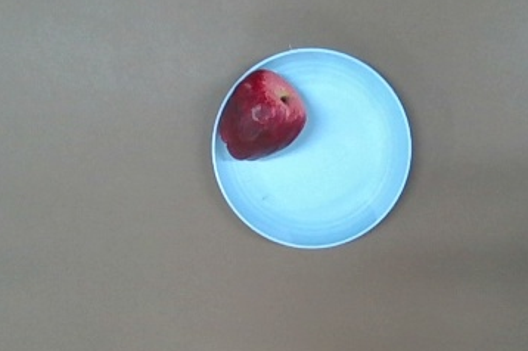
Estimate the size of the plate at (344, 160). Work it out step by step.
Actual size ~ 20.1 cm
Edges: (211, 148), (412, 148)
Size in pixels = 412 - 211 = 201 px
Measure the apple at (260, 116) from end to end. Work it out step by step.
Actual size ~ 8.2 cm
Edges: (226, 144), (294, 90)
Size in pixels = sqrt((294 - 226)**2 + (144 - 90)**2) = 87 px
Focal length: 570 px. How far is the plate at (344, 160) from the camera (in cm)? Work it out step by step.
Depth = focal length * actual size / size in pixels = 570 * 20.1 / 201 = 57.0 cm
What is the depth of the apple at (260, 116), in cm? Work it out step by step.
Depth = focal length * actual size / size in pixels = 570 * 8.2 / 87 = 53.7 cm
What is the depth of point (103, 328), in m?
0.65
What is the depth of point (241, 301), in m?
0.63
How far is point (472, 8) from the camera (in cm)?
56.0
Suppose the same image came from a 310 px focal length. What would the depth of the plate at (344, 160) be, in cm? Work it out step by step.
Depth = focal length * actual size / size in pixels = 310 * 20.1 / 201 = 31.0 cm
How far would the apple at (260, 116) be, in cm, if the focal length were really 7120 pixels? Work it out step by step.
Depth = focal length * actual size / size in pixels = 7120 * 8.2 / 87 = 671.1 cm
